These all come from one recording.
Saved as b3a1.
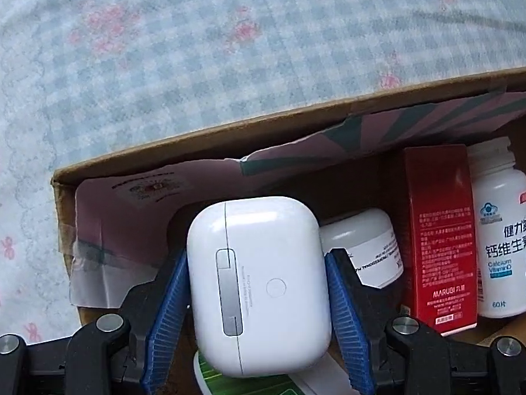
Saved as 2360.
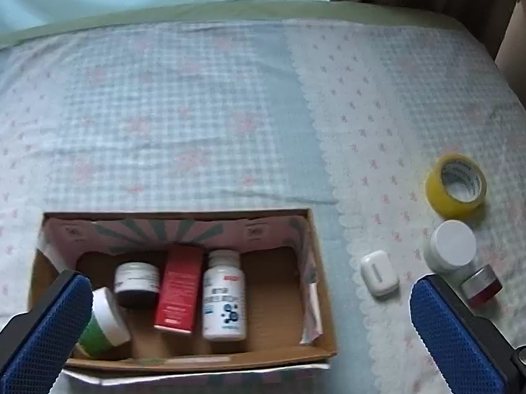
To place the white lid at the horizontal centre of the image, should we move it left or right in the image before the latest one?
left
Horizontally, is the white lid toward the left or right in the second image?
right
